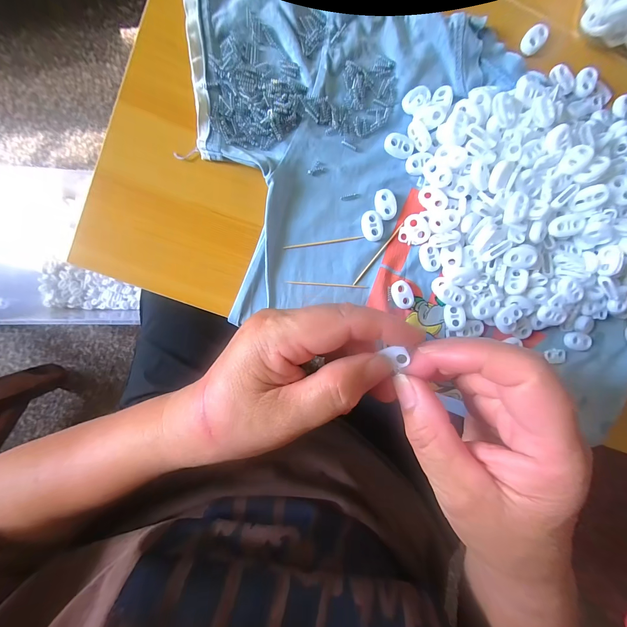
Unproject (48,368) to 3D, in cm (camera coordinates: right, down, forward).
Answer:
(-62.9, 13.0, 69.9)

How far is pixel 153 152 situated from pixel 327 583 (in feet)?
0.989

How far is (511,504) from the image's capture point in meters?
0.121

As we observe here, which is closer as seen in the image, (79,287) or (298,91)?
(298,91)

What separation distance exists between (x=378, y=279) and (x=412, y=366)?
3.68 inches

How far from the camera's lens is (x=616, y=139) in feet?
0.718

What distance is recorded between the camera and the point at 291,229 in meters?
0.218

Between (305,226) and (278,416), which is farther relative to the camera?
(305,226)

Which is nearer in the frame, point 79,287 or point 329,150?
point 329,150

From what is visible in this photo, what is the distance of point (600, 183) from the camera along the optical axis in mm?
204

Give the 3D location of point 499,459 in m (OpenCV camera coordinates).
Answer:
(0.079, 0.062, 0.125)

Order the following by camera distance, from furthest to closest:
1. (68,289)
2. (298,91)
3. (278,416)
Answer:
(68,289)
(298,91)
(278,416)

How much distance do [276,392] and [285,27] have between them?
0.800 ft

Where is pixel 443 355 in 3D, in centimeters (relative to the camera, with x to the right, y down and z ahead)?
(5.7, 1.8, 12.9)

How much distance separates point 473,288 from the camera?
8.89 inches

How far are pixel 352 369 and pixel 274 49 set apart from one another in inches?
9.00

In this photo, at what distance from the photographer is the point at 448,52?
0.708 ft

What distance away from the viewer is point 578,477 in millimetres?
108

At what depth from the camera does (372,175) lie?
0.221 metres

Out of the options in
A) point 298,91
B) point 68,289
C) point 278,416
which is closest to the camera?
point 278,416

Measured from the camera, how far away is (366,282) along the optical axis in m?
0.229

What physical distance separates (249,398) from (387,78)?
24.1 centimetres

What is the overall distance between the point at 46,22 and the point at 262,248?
972 mm
